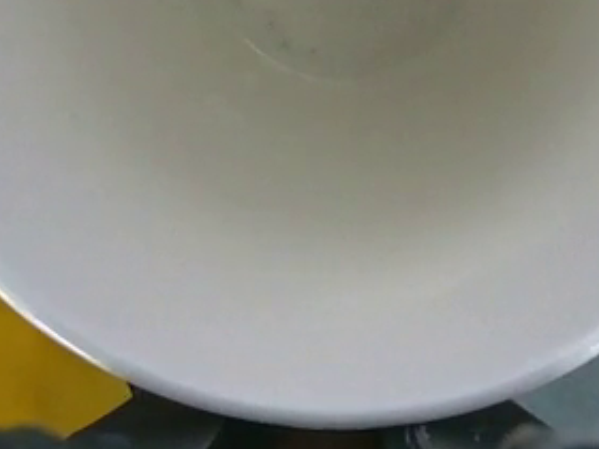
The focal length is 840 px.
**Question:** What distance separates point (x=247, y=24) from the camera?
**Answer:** The camera is 6.1 in from point (x=247, y=24).

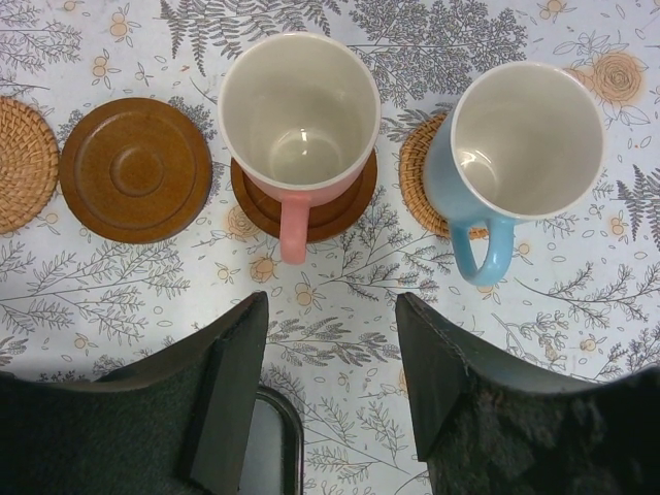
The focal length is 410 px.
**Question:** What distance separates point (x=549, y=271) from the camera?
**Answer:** The camera is 12.3 in from point (x=549, y=271).

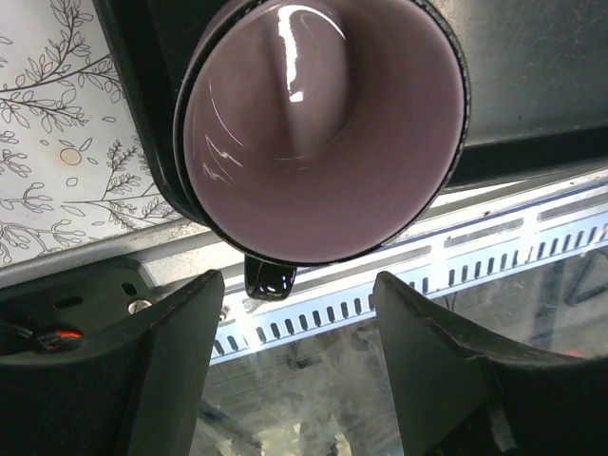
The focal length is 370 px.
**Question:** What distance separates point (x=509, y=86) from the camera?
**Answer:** The camera is 8.1 in from point (x=509, y=86).

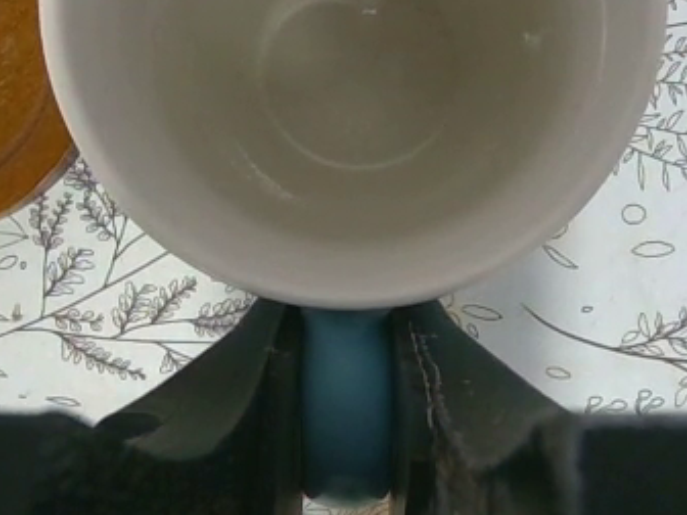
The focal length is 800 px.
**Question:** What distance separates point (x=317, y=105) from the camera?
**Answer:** The camera is 6.1 in from point (x=317, y=105).

